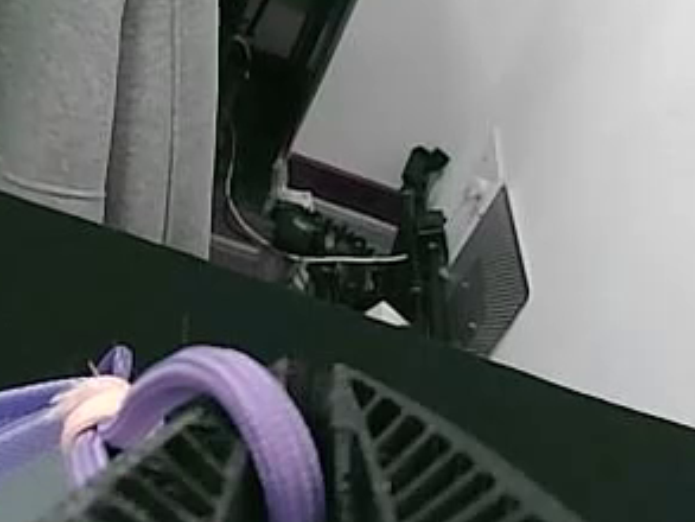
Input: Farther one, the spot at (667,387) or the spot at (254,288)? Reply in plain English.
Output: I'd go with the spot at (667,387).
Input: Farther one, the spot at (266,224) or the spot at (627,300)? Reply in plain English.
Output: I'd go with the spot at (266,224).
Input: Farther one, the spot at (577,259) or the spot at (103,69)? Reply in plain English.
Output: I'd go with the spot at (577,259).
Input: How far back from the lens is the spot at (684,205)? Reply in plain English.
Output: Roughly 110.9cm.
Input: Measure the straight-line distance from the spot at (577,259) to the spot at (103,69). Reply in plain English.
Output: Around 73.5cm.
